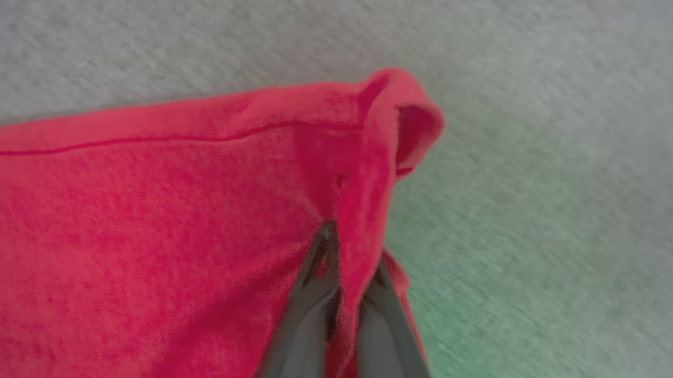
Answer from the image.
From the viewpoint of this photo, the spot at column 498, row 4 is 10.3 cm away.
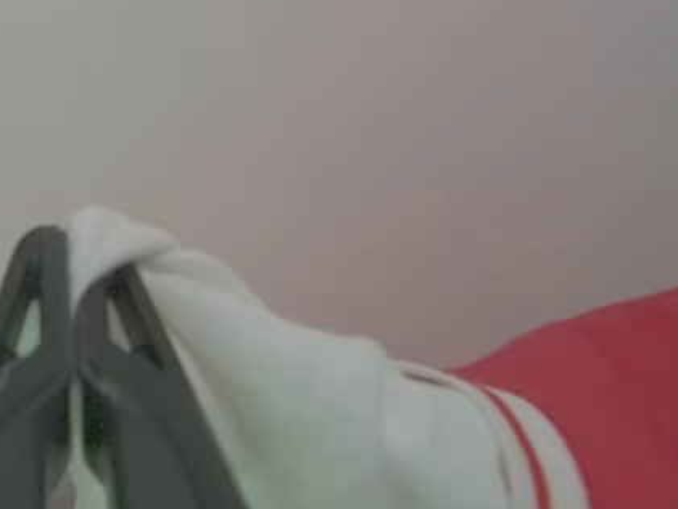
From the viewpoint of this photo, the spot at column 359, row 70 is 30.9 cm away.
